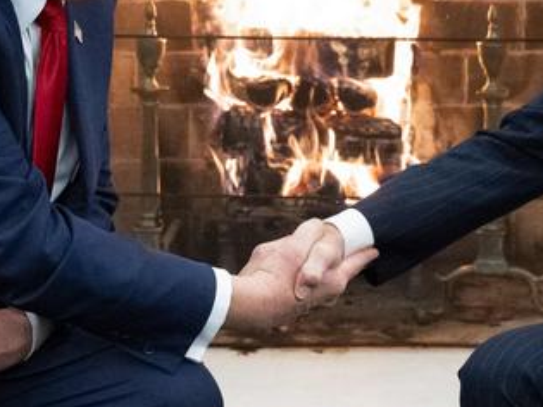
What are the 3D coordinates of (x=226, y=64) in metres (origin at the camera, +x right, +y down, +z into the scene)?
(-0.10, -0.32, 4.20)

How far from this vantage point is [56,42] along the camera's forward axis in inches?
92.4

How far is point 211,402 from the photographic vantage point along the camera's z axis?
2.38 meters

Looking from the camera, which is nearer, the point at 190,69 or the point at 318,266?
the point at 318,266

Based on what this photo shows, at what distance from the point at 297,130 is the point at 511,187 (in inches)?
68.2

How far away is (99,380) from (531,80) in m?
2.04

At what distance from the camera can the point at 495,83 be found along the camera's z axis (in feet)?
13.6

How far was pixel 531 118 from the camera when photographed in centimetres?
254

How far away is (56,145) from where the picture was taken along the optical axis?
2392 mm

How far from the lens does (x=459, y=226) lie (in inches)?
99.7

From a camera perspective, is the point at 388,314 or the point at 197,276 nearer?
the point at 197,276

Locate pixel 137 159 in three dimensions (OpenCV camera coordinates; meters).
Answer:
(-0.31, -0.10, 4.30)

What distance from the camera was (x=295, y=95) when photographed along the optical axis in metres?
4.21

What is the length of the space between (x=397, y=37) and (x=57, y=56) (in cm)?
188

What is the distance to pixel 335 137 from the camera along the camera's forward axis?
424 cm

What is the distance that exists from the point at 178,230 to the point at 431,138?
2.10 feet

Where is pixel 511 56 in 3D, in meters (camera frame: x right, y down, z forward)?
(0.54, -0.33, 4.14)

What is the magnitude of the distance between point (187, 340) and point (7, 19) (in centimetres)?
46

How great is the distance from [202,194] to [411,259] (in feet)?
5.86

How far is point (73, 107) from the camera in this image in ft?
7.81

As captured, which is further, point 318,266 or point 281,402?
point 281,402
